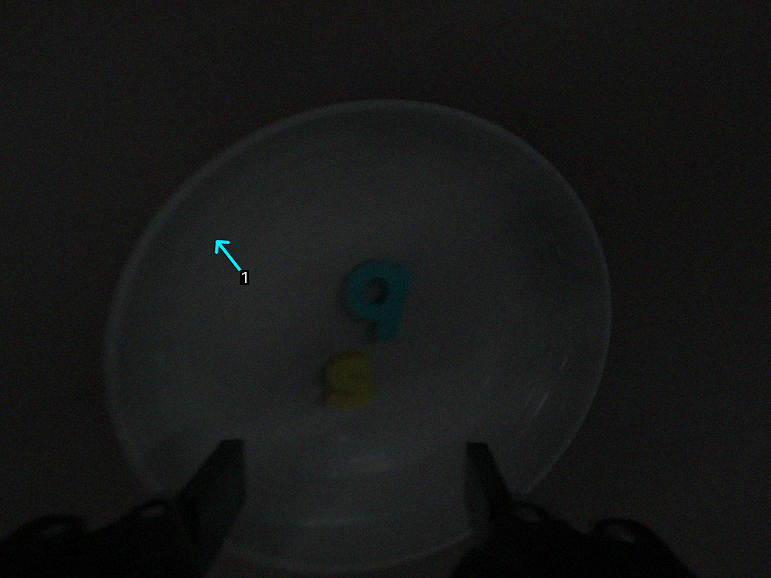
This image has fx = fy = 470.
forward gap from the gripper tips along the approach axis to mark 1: 1.6 cm
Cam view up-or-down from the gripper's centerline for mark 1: up
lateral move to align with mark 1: left 5.2 cm
